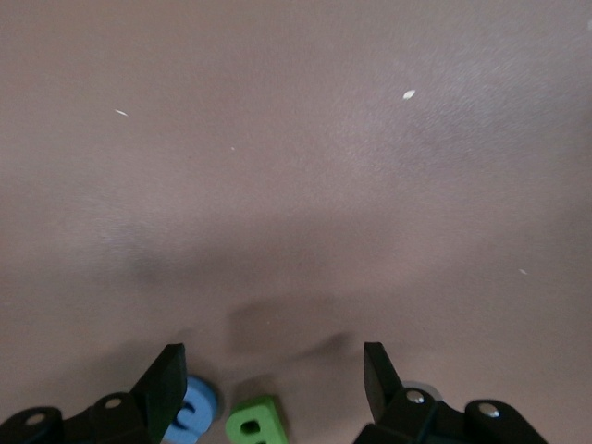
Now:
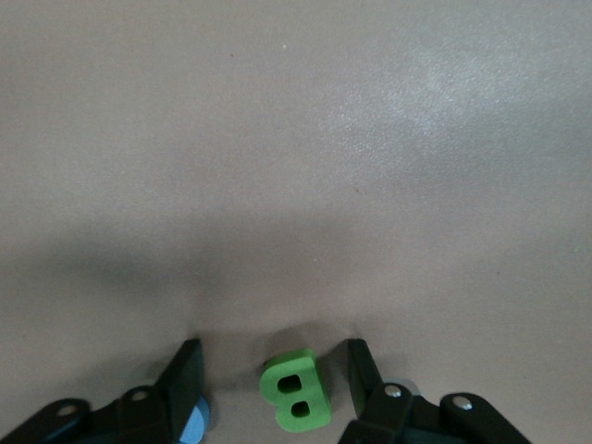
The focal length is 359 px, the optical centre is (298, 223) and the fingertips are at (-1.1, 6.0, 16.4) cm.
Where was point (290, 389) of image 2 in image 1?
[252, 431]
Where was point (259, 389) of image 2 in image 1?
[228, 430]
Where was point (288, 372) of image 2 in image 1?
[249, 417]
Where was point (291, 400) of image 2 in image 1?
[253, 439]
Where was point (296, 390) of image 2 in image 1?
[256, 432]
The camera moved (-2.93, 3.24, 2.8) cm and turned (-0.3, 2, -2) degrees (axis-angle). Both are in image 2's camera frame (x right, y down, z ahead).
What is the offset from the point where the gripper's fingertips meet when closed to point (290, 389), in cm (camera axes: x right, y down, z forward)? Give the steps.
In image 1: (252, 431)
Lens distortion: small
With the camera's turn undone = (252, 431) rotated by (0.3, -2, 2) degrees = (232, 428)
Disparity in x = 232 - 290 = -58 px
Pixels from centre = 232 - 298 = -66 px
Depth = (focal length * move right - pixels from centre * move ahead) / disparity = (359 * (-2.93) - (-66) * 2.8) / (-58) = (-1051.87 - (-184.8)) / (-58) = -867.07 / (-58) = 14.9 cm
Right of the camera = (x - centre x) * depth / focal length = (290 - 298) * 14.9 / 359 = -0.3 cm
Down from the camera = (y - centre y) * depth / focal length = (389 - 223) * 14.9 / 359 = 6.9 cm
From the fingertips = (right, down, depth) - fingertips = (-0.3, 6.9, 14.9) - (-1.1, 6.0, 16.4) = (0.8, 0.9, -1.5) cm
Would the fingertips close on that exact spot? yes
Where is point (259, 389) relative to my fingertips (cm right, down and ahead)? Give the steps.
In image 1: (228, 430)
Lens distortion: small
With the camera's turn undone = (228, 430) rotated by (0.3, -2, 2) degrees = (208, 426)
Disparity in x = 208 - 259 = -51 px
Pixels from centre = 208 - 298 = -90 px
Depth = (focal length * move right - pixels from centre * move ahead) / disparity = (359 * (-2.93) - (-90) * 2.8) / (-51) = (-1051.87 - (-252)) / (-51) = -799.87 / (-51) = 15.7 cm
Right of the camera = (x - centre x) * depth / focal length = (259 - 298) * 15.7 / 359 = -1.7 cm
Down from the camera = (y - centre y) * depth / focal length = (389 - 223) * 15.7 / 359 = 7.3 cm
From the fingertips = (right, down, depth) - fingertips = (-1.7, 7.3, 15.7) - (-1.1, 6.0, 16.4) = (-0.6, 1.3, -0.7) cm
Would the fingertips close on that exact spot? maybe
